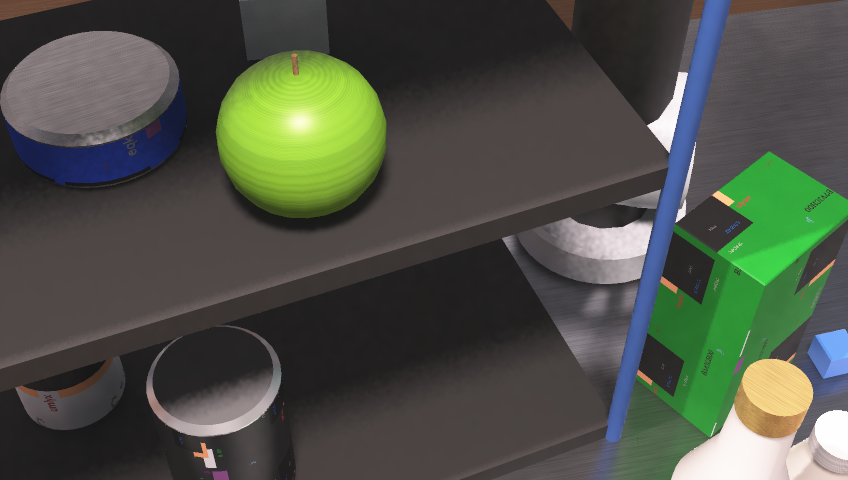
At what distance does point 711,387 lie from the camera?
704 millimetres

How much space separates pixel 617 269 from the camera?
0.81 metres

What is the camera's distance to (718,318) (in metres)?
0.66

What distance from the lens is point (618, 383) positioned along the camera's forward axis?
27.07 inches

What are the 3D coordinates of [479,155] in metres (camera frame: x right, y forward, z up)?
(0.028, 0.556, 0.042)

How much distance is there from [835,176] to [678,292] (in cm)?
29.4

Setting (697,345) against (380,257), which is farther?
(697,345)

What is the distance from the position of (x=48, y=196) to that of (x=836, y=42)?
751 millimetres

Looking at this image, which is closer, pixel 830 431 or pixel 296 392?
pixel 830 431

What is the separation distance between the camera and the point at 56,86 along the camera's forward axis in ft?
1.75

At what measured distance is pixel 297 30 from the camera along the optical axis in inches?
23.37

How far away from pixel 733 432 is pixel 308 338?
0.35 metres

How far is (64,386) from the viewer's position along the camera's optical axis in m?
0.68

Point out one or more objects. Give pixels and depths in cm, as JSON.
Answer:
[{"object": "cube", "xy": [830, 353], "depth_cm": 75.3}]

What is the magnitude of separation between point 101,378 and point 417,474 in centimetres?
20.6

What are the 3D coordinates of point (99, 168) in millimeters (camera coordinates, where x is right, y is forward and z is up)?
(-152, 525, 34)

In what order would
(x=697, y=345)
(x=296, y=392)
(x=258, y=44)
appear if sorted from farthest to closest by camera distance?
(x=296, y=392) → (x=697, y=345) → (x=258, y=44)

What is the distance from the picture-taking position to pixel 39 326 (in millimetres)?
482
